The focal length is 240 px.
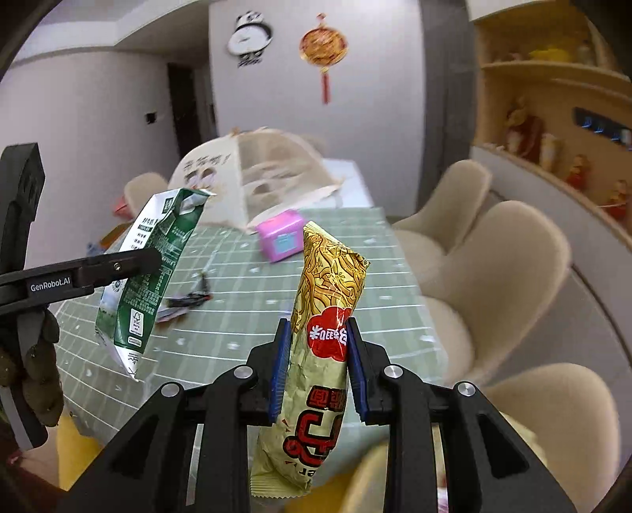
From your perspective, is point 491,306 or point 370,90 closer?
point 491,306

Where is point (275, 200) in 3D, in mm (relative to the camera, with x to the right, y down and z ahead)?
(-123, -196, 712)

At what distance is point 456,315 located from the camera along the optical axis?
2.562 feet

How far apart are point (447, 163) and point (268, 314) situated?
160.4 centimetres

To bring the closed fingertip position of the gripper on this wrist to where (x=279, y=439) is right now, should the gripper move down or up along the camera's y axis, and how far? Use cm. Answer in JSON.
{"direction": "down", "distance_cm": 4.5}

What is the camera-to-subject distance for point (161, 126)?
241.3 cm

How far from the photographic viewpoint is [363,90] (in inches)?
63.12

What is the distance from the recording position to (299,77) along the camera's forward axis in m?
1.562

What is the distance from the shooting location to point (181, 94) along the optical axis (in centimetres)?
268.9

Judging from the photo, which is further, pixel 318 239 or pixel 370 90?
pixel 370 90

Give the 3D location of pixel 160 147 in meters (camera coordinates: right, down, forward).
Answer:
(-2.082, -1.577, 2.480)

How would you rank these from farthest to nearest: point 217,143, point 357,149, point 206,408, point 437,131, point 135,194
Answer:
point 357,149, point 437,131, point 135,194, point 217,143, point 206,408

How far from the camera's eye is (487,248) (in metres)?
0.628

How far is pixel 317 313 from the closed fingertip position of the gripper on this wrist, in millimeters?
22

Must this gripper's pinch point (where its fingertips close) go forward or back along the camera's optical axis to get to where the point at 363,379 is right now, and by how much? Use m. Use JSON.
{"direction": "back", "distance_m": 0.049}

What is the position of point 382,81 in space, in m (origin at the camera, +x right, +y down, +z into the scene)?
(0.538, -1.517, 1.530)

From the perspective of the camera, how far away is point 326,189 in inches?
31.44

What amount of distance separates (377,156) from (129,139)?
8.849 ft

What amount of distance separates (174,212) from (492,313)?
0.781m

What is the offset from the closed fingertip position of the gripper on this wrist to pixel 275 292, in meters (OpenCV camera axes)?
(-0.077, 0.013, 0.312)

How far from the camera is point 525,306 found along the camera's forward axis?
0.440 metres

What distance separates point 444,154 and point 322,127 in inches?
40.07

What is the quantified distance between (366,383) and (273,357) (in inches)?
1.50

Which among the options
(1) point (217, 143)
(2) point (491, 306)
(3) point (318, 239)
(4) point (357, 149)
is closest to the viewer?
(3) point (318, 239)

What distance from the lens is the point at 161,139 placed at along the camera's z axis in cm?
247.3

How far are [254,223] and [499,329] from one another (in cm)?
74.4

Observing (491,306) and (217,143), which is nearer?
(491,306)
